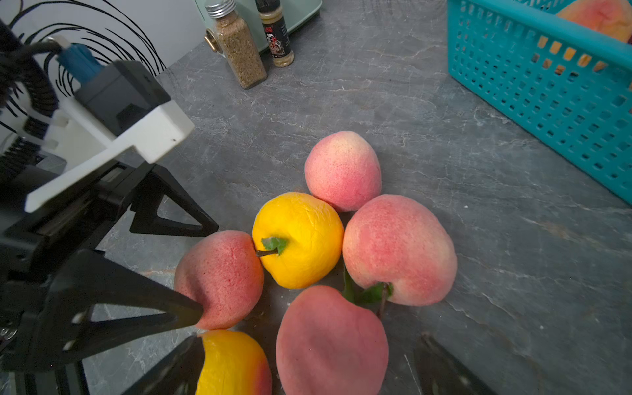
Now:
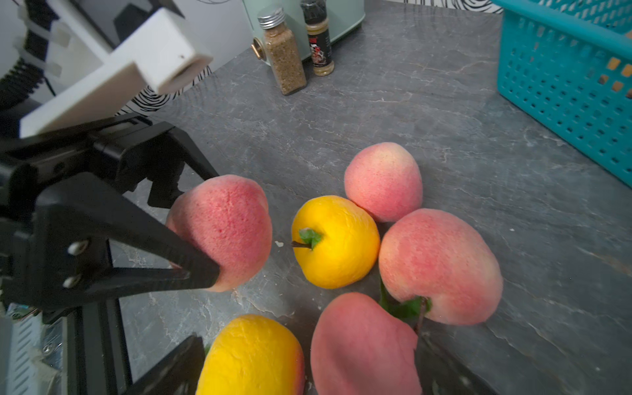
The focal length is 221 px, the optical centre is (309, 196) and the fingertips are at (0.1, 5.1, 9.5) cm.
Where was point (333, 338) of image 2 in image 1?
[295, 336]
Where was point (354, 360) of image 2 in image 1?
[316, 354]
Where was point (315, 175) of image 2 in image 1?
[279, 170]
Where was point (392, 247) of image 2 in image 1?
[354, 235]
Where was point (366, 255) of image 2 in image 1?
[333, 247]
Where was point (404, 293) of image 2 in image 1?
[366, 280]
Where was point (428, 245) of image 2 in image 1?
[386, 231]
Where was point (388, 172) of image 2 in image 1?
[344, 162]
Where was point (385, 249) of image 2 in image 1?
[347, 238]
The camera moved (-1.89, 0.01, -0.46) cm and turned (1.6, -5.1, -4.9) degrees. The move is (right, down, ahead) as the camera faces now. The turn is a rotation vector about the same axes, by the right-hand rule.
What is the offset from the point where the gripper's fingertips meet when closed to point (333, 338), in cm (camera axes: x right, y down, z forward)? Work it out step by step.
In image 1: (295, 336)
Lens distortion: small
Corrected for the turn = (295, 336) rotated by (-1.6, 5.1, 4.9) degrees = (302, 343)
Shift in x = 302 - 333 = -31 px
Pixels from centre = 302 - 309 = -7 px
Depth = (focal length * move right - pixels from centre * move ahead) / shift = (221 * (-1.89) - (-7) * (-0.46)) / (-31) = (-417.69 - 3.22) / (-31) = -420.91 / (-31) = 13.6 cm
Right of the camera ≈ 1.5 cm
Down from the camera ≈ 8.2 cm
Offset = (right, down, depth) - fingertips = (1.5, 8.2, 13.6) - (0.1, 5.1, 9.5) = (1.4, 3.1, 4.1) cm
Would the fingertips close on that exact spot? no
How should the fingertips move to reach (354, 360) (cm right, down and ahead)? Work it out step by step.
In image 1: (316, 354)
Lens distortion: small
Corrected for the turn = (316, 354) rotated by (-1.6, 5.1, 4.9) degrees = (322, 365)
Shift in x = 322 - 354 = -32 px
Pixels from centre = 322 - 309 = 13 px
Depth = (focal length * move right - pixels from centre * move ahead) / shift = (221 * (-1.89) - 13 * (-0.46)) / (-32) = (-417.69 - (-5.98)) / (-32) = -411.71 / (-32) = 12.9 cm
Right of the camera ≈ 2.7 cm
Down from the camera ≈ 8.9 cm
Offset = (right, down, depth) - fingertips = (2.7, 8.9, 12.9) - (0.1, 5.1, 9.5) = (2.6, 3.8, 3.4) cm
Would the fingertips close on that exact spot? no
